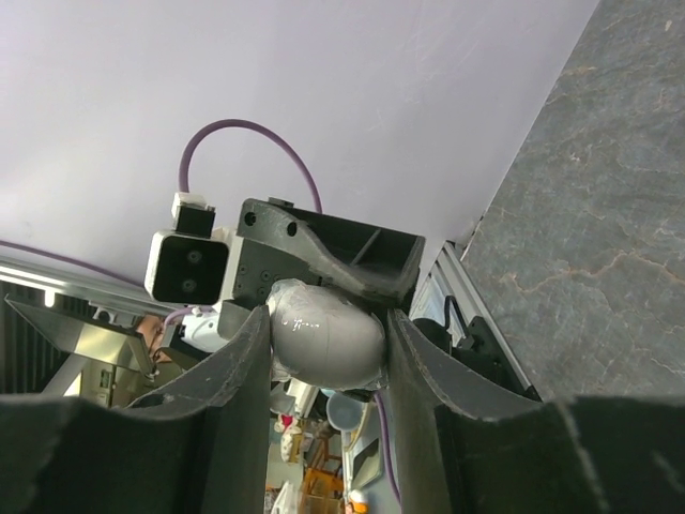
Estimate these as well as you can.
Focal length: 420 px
Relative to the camera, the surface at (495, 337) sits at a depth of 55.4 cm.
The distance between the lens and the surface at (50, 174) is 68.5 cm.
Relative to the camera, the surface at (290, 167) sits at a depth of 70.3 cm.
Between the surface at (432, 286) and the surface at (410, 111), the one closer to the camera is the surface at (410, 111).
The distance between the lens and the surface at (332, 49) is 61.9 cm.
